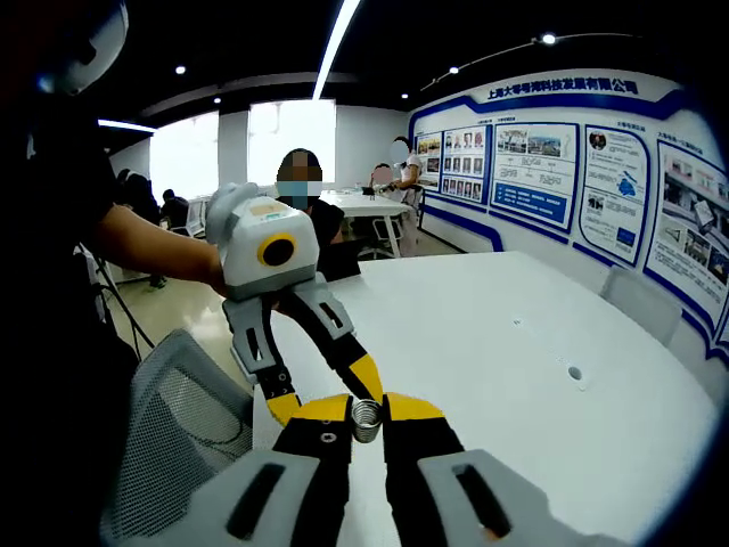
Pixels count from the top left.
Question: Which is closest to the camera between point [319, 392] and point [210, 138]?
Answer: It looks like point [319, 392] is nearer.

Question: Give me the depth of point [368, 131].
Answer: Its depth is about 13.3 ft.

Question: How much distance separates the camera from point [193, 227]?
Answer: Point [193, 227] sits about 9.0 ft away.

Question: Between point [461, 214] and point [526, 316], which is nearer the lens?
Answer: point [526, 316]

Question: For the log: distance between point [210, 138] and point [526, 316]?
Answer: approx 17.1 ft

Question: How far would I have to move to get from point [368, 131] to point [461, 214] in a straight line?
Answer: Approximately 8.3 ft.

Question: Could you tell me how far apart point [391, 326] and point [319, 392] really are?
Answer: Roughly 0.7 ft in a straight line.

